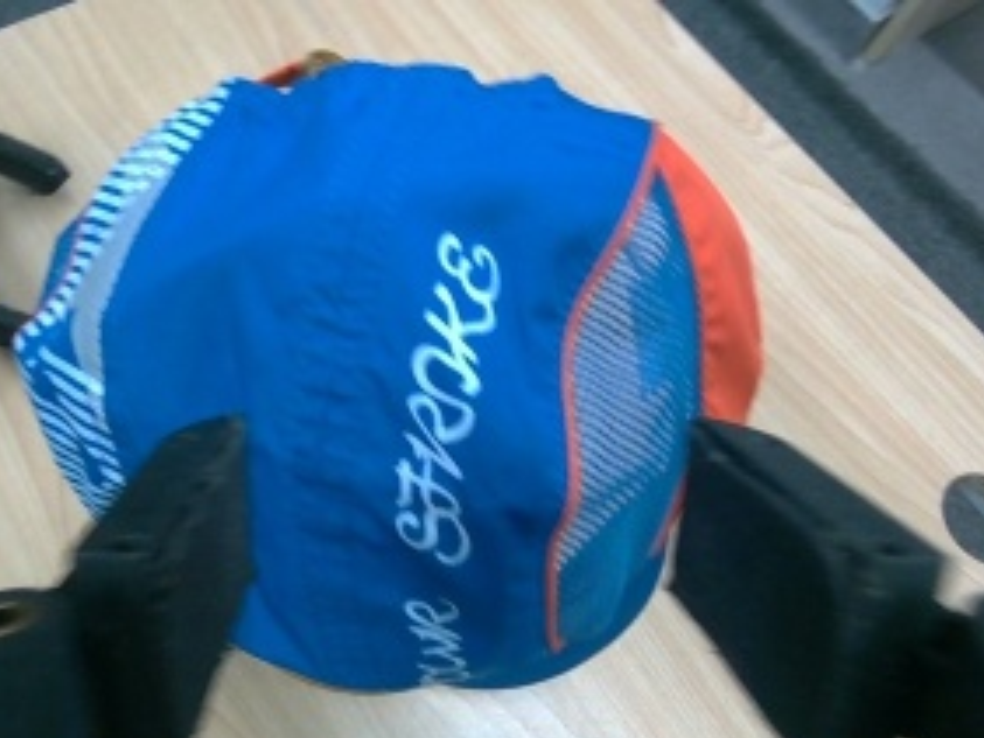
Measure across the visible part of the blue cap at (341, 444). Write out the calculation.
True size ≈ 13.8 cm
Edge pixels: (238, 643), (532, 79)
Size in the image = √((532 - 238)² + (643 - 79)²) = 636 px
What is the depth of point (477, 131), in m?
0.14
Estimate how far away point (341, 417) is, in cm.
13.4
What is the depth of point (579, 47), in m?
0.49
